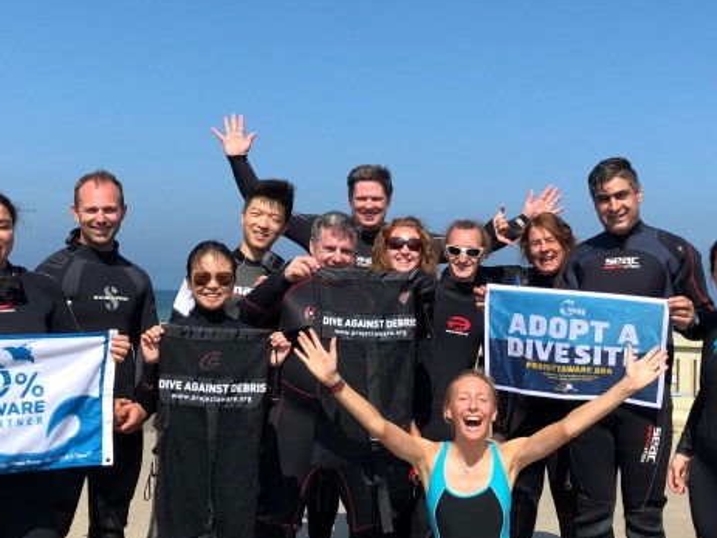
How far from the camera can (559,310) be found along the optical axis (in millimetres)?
5018

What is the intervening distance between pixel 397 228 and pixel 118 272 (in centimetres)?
157

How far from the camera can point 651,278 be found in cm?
508

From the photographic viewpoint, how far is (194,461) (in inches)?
169

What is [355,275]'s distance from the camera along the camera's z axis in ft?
15.8

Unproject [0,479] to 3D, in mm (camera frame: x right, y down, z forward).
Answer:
(-1623, 956, 4084)

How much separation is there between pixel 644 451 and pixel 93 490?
2.94 metres

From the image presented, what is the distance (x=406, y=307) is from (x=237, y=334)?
97cm

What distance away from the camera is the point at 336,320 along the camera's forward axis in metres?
4.77

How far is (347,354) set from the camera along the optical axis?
4764 millimetres

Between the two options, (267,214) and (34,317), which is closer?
(34,317)

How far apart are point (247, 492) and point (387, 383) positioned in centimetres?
95

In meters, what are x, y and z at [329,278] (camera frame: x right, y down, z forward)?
(-0.16, 0.05, 4.80)

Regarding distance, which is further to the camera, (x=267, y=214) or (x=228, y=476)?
(x=267, y=214)

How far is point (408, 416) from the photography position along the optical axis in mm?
4861

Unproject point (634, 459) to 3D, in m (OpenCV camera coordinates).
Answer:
(1.47, 1.02, 4.84)

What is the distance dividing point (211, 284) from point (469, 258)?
1.56m

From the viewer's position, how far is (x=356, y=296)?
4797 mm

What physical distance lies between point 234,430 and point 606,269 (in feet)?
7.58

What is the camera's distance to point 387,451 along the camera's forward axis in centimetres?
489

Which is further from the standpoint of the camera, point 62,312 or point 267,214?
point 267,214
